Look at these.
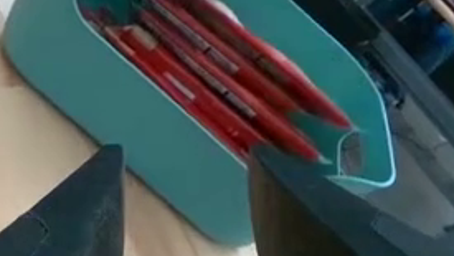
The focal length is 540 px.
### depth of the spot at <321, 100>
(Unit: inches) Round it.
roughly 15 inches

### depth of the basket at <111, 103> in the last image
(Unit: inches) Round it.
roughly 13 inches

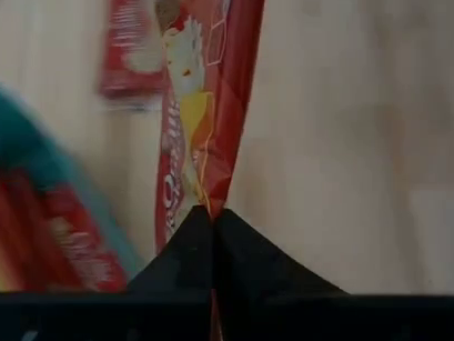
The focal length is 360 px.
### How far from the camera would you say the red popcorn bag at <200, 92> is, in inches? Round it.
roughly 4 inches

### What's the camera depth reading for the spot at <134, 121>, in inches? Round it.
roughly 14 inches

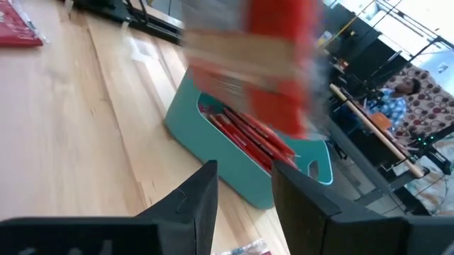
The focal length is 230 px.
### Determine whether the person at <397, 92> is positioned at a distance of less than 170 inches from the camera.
yes

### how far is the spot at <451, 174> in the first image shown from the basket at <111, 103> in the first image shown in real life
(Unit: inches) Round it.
roughly 128 inches

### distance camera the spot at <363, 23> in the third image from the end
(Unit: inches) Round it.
roughly 99 inches

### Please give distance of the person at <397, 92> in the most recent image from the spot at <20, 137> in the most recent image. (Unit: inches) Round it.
roughly 146 inches

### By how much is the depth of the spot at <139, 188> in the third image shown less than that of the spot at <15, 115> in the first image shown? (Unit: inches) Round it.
2 inches

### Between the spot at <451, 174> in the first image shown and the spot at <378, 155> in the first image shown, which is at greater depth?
the spot at <451, 174> in the first image shown

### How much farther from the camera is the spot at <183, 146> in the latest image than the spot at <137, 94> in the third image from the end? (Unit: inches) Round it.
2 inches

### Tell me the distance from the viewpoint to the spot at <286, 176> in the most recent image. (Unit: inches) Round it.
roughly 3 inches

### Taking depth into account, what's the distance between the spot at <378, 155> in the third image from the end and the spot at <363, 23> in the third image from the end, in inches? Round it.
roughly 88 inches

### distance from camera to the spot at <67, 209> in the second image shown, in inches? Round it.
roughly 12 inches

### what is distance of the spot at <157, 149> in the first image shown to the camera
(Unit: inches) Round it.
roughly 13 inches

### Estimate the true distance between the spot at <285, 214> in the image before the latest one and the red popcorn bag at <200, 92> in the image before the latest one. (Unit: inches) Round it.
roughly 9 inches

